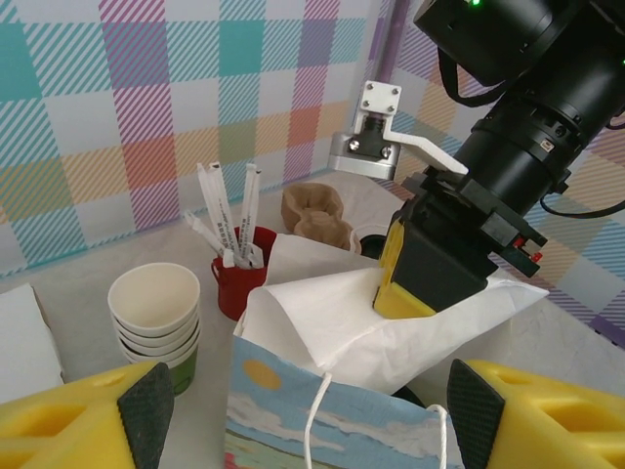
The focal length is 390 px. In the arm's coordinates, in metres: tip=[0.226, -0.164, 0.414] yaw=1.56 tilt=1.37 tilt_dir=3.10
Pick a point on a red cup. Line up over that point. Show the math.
Red cup: at (235, 280)
Going straight down, the gripper lands: below the image
Error right in the image ≈ -0.053 m
Error up in the image ≈ 0.327 m
Image right, in the arm's axes = (cos(yaw), sin(yaw)) = (cos(1.56), sin(1.56)) = (0.011, 1.000)
Image up, in the arm's axes = (-sin(yaw), cos(yaw)) = (-1.000, 0.011)
Move = error right * image right + error up * image up = -0.053 * (0.011, 1.000) + 0.327 * (-1.000, 0.011) = (-0.328, -0.049) m
Goal = tip + move = (0.226, -0.164) + (-0.328, -0.049) = (-0.102, -0.213) m
Length of the move = sqrt((-0.328)^2 + (-0.049)^2) = 0.332 m
Lined up before the move (within 0.02 m)? 0.332 >= 0.02, so no
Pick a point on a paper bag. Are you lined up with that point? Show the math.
Paper bag: at (363, 429)
Going straight down, the gripper lands: below the image
Error right in the image ≈ 0.065 m
Error up in the image ≈ 0.073 m
Image right, in the arm's axes = (cos(yaw), sin(yaw)) = (cos(1.56), sin(1.56)) = (0.011, 1.000)
Image up, in the arm's axes = (-sin(yaw), cos(yaw)) = (-1.000, 0.011)
Move = error right * image right + error up * image up = 0.065 * (0.011, 1.000) + 0.073 * (-1.000, 0.011) = (-0.072, 0.066) m
Goal = tip + move = (0.226, -0.164) + (-0.072, 0.066) = (0.154, -0.098) m
Length of the move = sqrt((-0.072)^2 + 0.066^2) = 0.098 m
Lined up (within 0.02 m)? 0.098 >= 0.02, so no
